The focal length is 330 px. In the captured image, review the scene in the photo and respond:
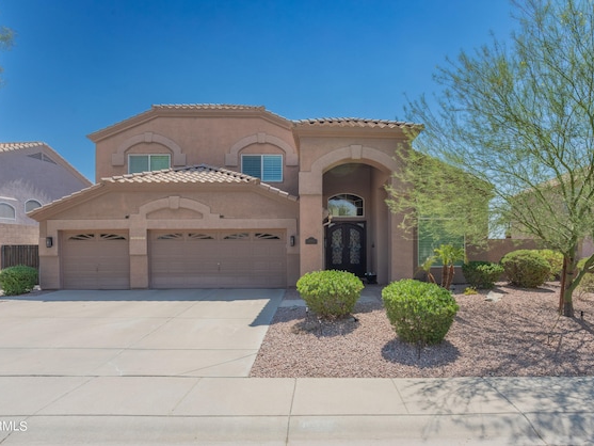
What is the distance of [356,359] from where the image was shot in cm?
534

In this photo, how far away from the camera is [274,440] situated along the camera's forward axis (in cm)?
349

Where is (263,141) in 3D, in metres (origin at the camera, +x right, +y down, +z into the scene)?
(-1.60, -3.91, 15.87)

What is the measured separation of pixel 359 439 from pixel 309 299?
3.59 m

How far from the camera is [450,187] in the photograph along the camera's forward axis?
695 cm

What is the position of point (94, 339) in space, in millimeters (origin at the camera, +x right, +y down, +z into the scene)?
(-4037, 2317, 6575)

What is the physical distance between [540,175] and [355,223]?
25.7ft

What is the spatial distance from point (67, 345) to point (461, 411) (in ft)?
22.0

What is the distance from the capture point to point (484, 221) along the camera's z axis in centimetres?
698

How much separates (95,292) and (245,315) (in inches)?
267

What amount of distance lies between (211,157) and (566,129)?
13515mm

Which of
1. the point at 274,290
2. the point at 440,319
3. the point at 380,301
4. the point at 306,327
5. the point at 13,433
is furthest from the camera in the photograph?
the point at 274,290

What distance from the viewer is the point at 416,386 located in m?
4.49

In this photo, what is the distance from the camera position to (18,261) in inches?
541

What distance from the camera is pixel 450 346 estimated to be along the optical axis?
18.7ft

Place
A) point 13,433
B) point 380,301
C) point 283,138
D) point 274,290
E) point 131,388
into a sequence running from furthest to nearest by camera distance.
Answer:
point 283,138 > point 274,290 > point 380,301 > point 131,388 > point 13,433

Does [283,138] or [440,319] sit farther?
[283,138]

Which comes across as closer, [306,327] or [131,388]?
[131,388]

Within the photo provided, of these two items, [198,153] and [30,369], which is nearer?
[30,369]

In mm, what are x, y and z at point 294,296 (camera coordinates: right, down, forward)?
(-79, 2321, 10595)

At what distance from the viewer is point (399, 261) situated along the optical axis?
35.0 ft

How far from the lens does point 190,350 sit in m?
5.97

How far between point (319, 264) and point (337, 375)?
19.0 feet
